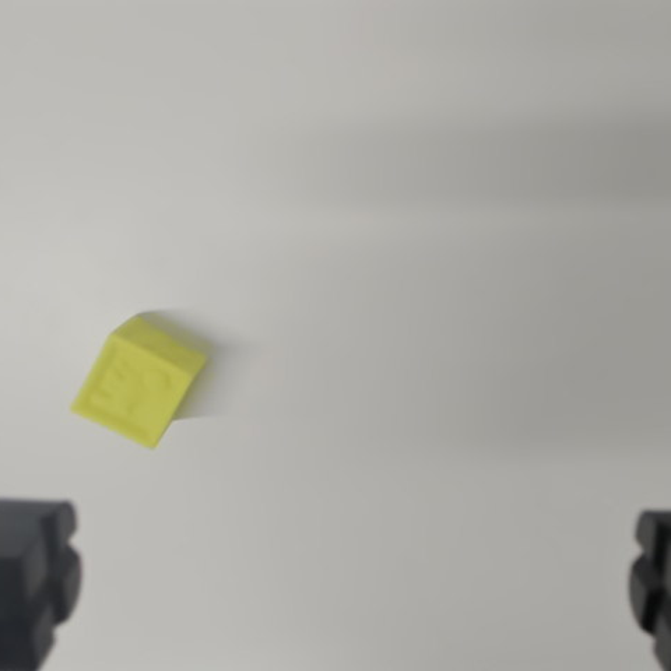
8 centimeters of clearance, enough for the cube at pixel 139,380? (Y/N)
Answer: Y
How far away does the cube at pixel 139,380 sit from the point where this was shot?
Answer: 42.0 centimeters
